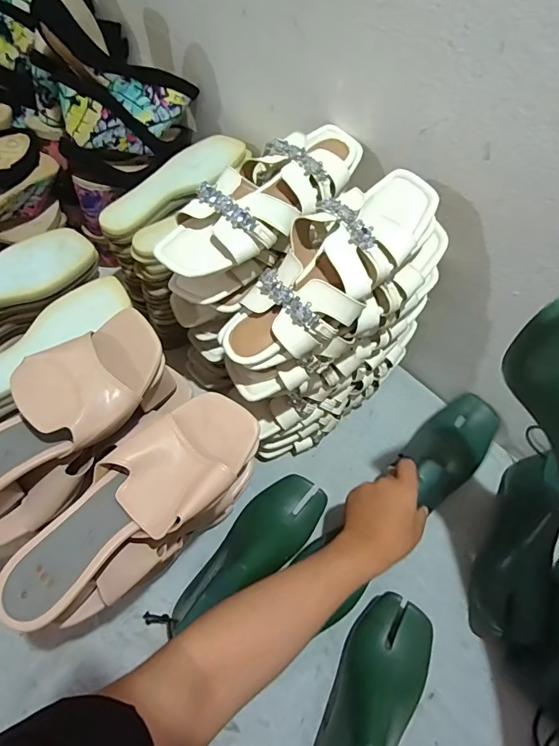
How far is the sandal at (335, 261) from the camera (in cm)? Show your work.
Edges: (429, 185), (246, 368)
Physical size ≈ 25.4 cm
Size in pixels = sqrt((429 - 246)^2 + (368 - 185)^2) = 259 px
Focal length ≈ 440 px
Depth = focal length * physical size / size in pixels = 440 * 25.4 / 259 = 43.2 cm
